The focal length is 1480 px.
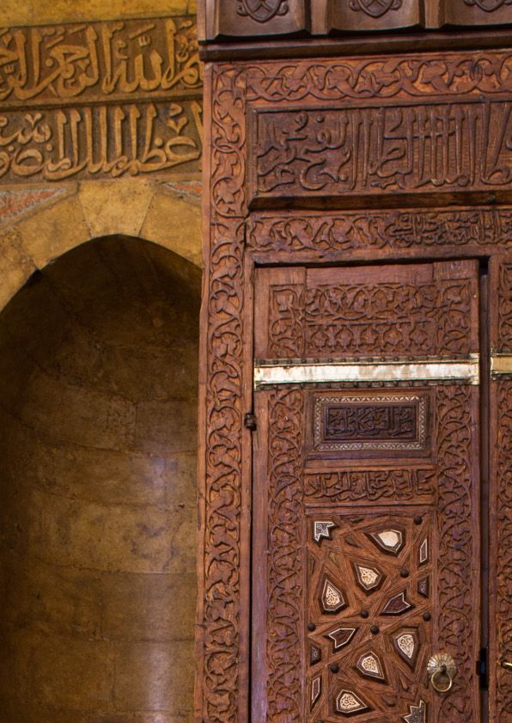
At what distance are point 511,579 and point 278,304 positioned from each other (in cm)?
84

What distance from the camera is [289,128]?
3.58 metres

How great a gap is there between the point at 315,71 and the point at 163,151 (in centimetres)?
341

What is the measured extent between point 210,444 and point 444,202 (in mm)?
796

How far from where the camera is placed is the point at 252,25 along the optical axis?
11.8 ft

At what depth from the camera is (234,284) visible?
3.53 meters

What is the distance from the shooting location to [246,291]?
11.6 feet

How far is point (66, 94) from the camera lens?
7.07m

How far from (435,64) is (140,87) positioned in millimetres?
3605

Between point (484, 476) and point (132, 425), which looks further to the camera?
point (132, 425)

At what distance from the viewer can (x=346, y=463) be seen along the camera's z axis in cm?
343

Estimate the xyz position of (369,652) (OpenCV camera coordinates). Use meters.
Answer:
(0.26, 0.67, 3.35)

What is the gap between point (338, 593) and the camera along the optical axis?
11.1 ft

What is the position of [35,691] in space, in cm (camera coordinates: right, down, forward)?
(-112, 167, 743)

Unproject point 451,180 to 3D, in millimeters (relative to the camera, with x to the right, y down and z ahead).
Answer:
(461, -425, 3499)

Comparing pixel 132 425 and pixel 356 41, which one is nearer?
pixel 356 41

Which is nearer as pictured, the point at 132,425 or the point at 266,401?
the point at 266,401

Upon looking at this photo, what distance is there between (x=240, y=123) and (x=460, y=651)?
1.36 metres

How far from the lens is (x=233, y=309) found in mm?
3519

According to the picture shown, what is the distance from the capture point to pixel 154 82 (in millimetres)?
6987

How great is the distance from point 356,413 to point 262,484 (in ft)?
0.90
